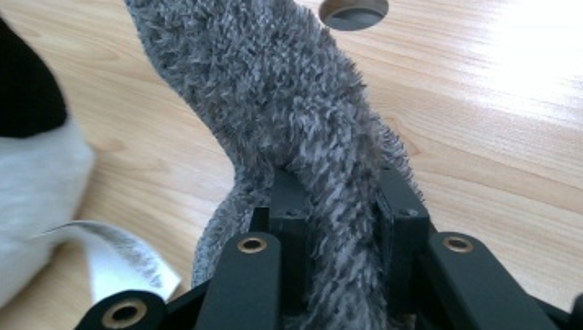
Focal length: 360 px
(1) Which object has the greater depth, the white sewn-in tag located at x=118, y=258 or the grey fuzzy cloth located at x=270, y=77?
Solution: white sewn-in tag
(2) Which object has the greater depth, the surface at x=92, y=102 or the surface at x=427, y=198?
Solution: surface at x=92, y=102
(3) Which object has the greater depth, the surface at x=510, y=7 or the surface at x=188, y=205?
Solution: surface at x=510, y=7
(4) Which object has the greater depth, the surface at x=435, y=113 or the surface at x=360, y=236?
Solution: surface at x=435, y=113
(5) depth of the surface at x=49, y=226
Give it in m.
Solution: 0.175
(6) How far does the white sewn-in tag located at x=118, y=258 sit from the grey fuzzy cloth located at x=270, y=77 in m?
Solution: 0.135
